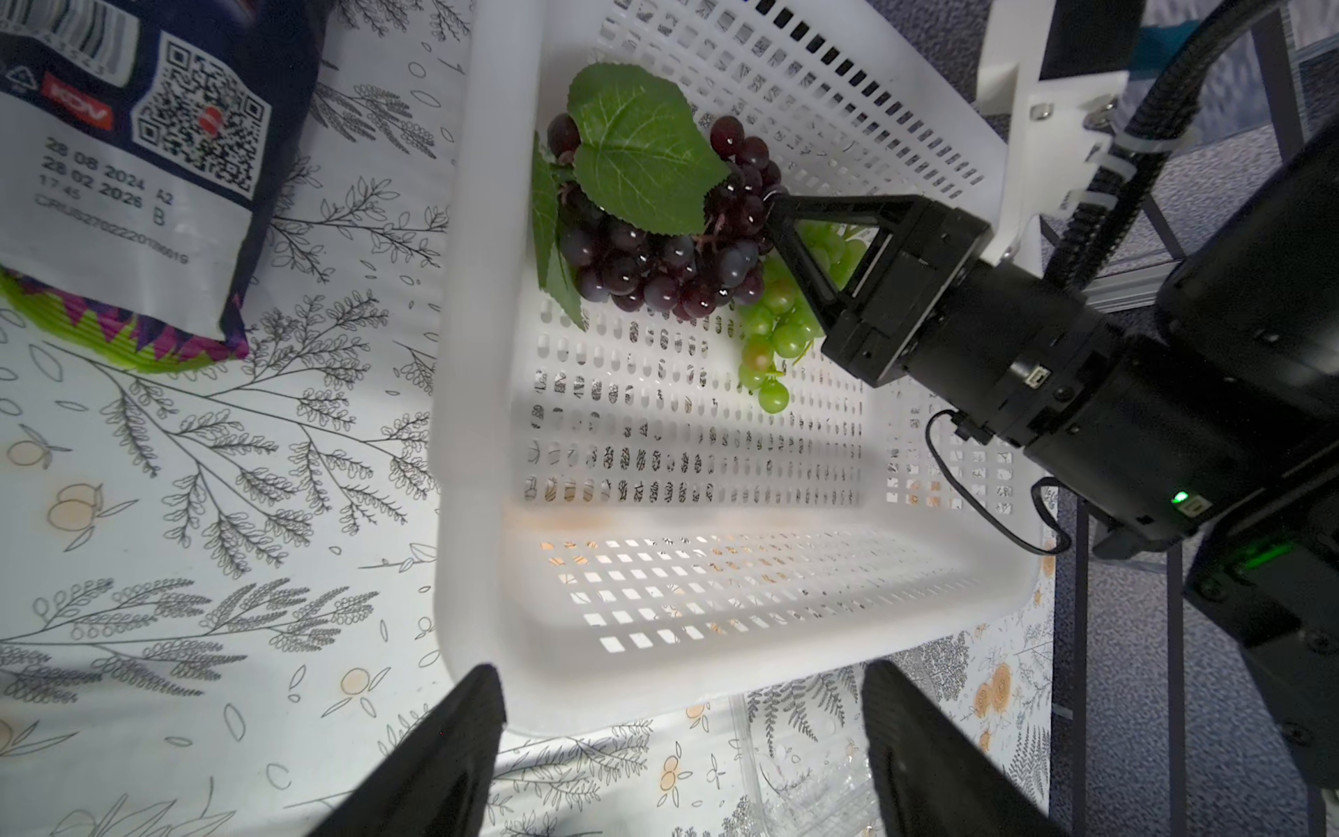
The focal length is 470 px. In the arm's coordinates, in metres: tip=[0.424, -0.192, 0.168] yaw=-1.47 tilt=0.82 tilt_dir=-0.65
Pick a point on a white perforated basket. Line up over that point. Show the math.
White perforated basket: at (653, 681)
Where the gripper would land: (488, 562)
Offset right in the picture ≈ 0.022 m
Offset up in the picture ≈ -0.019 m
Picture right, in the arm's axes = (cos(yaw), sin(yaw)) = (cos(-1.47), sin(-1.47)) = (0.101, -0.995)
Picture up, in the arm's axes = (-sin(yaw), cos(yaw)) = (0.995, 0.101)
Move = offset right * picture right + offset up * picture up = 0.022 * (0.101, -0.995) + (-0.019) * (0.995, 0.101) = (-0.017, -0.024) m
Target = tip + move = (0.424, -0.192) + (-0.017, -0.024) = (0.407, -0.216) m
Length of the move = sqrt((-0.017)^2 + (-0.024)^2) = 0.029 m
Lined up to begin with (within 0.02 m)? 0.029 >= 0.02, so no
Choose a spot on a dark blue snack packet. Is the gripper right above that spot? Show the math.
Dark blue snack packet: at (145, 145)
Where the gripper would land: (488, 562)
Offset right in the picture ≈ -0.107 m
Offset up in the picture ≈ 0.126 m
Picture right, in the arm's axes = (cos(yaw), sin(yaw)) = (cos(-1.47), sin(-1.47)) = (0.101, -0.995)
Picture up, in the arm's axes = (-sin(yaw), cos(yaw)) = (0.995, 0.101)
Move = offset right * picture right + offset up * picture up = -0.107 * (0.101, -0.995) + 0.126 * (0.995, 0.101) = (0.115, 0.119) m
Target = tip + move = (0.424, -0.192) + (0.115, 0.119) = (0.539, -0.073) m
Length of the move = sqrt(0.115^2 + 0.119^2) = 0.165 m
Lined up (within 0.02 m)? 0.165 >= 0.02, so no
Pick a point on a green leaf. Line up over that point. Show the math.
Green leaf: at (637, 152)
Where the gripper would land: (488, 562)
Offset right in the picture ≈ 0.036 m
Offset up in the picture ≈ 0.160 m
Picture right, in the arm's axes = (cos(yaw), sin(yaw)) = (cos(-1.47), sin(-1.47)) = (0.101, -0.995)
Picture up, in the arm's axes = (-sin(yaw), cos(yaw)) = (0.995, 0.101)
Move = offset right * picture right + offset up * picture up = 0.036 * (0.101, -0.995) + 0.160 * (0.995, 0.101) = (0.163, -0.020) m
Target = tip + move = (0.424, -0.192) + (0.163, -0.020) = (0.587, -0.212) m
Length of the move = sqrt(0.163^2 + (-0.020)^2) = 0.164 m
Lined up to begin with (within 0.02 m)? 0.164 >= 0.02, so no
